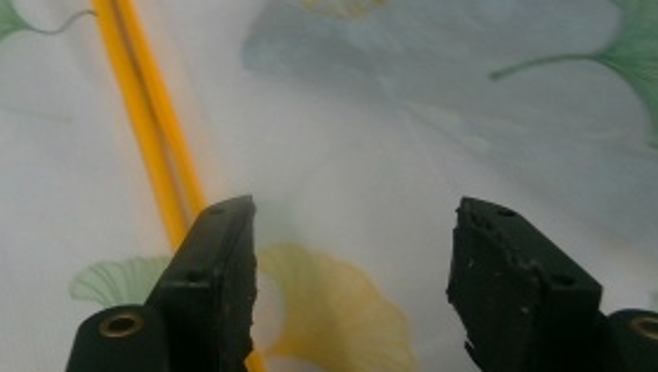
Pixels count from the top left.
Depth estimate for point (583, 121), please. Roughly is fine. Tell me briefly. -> Roughly 7 in from the viewpoint.
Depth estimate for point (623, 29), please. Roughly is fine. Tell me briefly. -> Roughly 8 in from the viewpoint.
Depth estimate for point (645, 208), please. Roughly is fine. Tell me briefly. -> Roughly 6 in from the viewpoint.
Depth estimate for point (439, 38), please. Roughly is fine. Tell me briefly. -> Roughly 8 in from the viewpoint.
